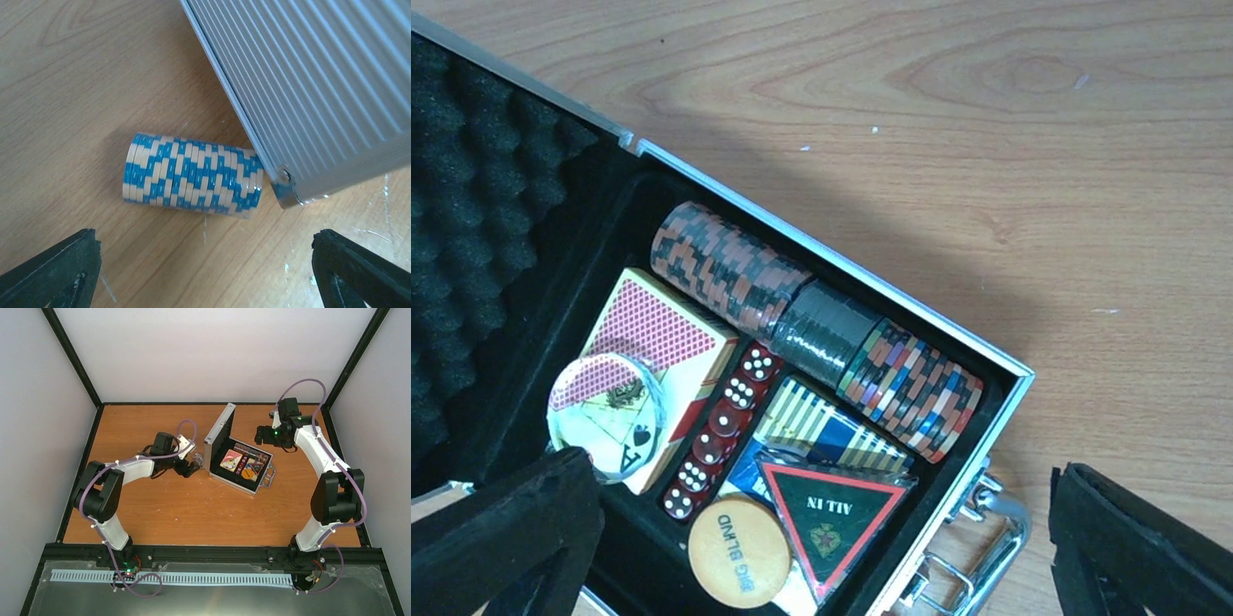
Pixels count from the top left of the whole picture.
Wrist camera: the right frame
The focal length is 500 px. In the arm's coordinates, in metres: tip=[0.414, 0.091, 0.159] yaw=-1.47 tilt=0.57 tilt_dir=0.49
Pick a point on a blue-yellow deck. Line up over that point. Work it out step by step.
Blue-yellow deck: at (822, 430)
Going straight down, the gripper lands at: (893, 399)
Gap right in the image ≈ -0.032 m
Gap up in the image ≈ -0.017 m
Image right, in the arm's axes = (cos(yaw), sin(yaw)) = (cos(-1.47), sin(-1.47)) = (0.101, -0.995)
Image up, in the arm's axes = (-sin(yaw), cos(yaw)) = (0.995, 0.101)
Move = gap right × image right + gap up × image up = -0.032 × (0.101, -0.995) + (-0.017) × (0.995, 0.101) = (-0.020, 0.030) m
Goal = tip + move = (0.414, 0.091) + (-0.020, 0.030) = (0.394, 0.121) m
Length of the move = √((-0.020)² + 0.030²) = 0.036 m
Lined up before the move (within 0.02 m)? 0.036 ≥ 0.02, so no
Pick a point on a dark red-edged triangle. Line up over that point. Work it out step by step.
Dark red-edged triangle: at (827, 507)
Going straight down, the gripper lands at: (893, 399)
Gap right in the image ≈ -0.029 m
Gap up in the image ≈ -0.046 m
Image right, in the arm's axes = (cos(yaw), sin(yaw)) = (cos(-1.47), sin(-1.47)) = (0.101, -0.995)
Image up, in the arm's axes = (-sin(yaw), cos(yaw)) = (0.995, 0.101)
Move = gap right × image right + gap up × image up = -0.029 × (0.101, -0.995) + (-0.046) × (0.995, 0.101) = (-0.049, 0.024) m
Goal = tip + move = (0.414, 0.091) + (-0.049, 0.024) = (0.365, 0.115) m
Length of the move = √((-0.049)² + 0.024²) = 0.055 m
Lined up before the move (within 0.02 m)? 0.055 ≥ 0.02, so no
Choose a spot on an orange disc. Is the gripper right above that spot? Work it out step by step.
Orange disc: at (739, 552)
Going straight down, the gripper lands at: (893, 399)
Gap right in the image ≈ -0.070 m
Gap up in the image ≈ -0.071 m
Image right, in the arm's axes = (cos(yaw), sin(yaw)) = (cos(-1.47), sin(-1.47)) = (0.101, -0.995)
Image up, in the arm's axes = (-sin(yaw), cos(yaw)) = (0.995, 0.101)
Move = gap right × image right + gap up × image up = -0.070 × (0.101, -0.995) + (-0.071) × (0.995, 0.101) = (-0.078, 0.062) m
Goal = tip + move = (0.414, 0.091) + (-0.078, 0.062) = (0.336, 0.153) m
Length of the move = √((-0.078)² + 0.062²) = 0.100 m
Lined up (within 0.02 m)? 0.100 ≥ 0.02, so no
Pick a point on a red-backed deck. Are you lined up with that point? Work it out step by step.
Red-backed deck: at (663, 339)
Going straight down, the gripper lands at: (893, 399)
Gap right in the image ≈ -0.108 m
Gap up in the image ≈ 0.022 m
Image right, in the arm's axes = (cos(yaw), sin(yaw)) = (cos(-1.47), sin(-1.47)) = (0.101, -0.995)
Image up, in the arm's axes = (-sin(yaw), cos(yaw)) = (0.995, 0.101)
Move = gap right × image right + gap up × image up = -0.108 × (0.101, -0.995) + 0.022 × (0.995, 0.101) = (0.011, 0.110) m
Goal = tip + move = (0.414, 0.091) + (0.011, 0.110) = (0.425, 0.201) m
Length of the move = √(0.011² + 0.110²) = 0.111 m
Lined up (within 0.02 m)? 0.111 ≥ 0.02, so no
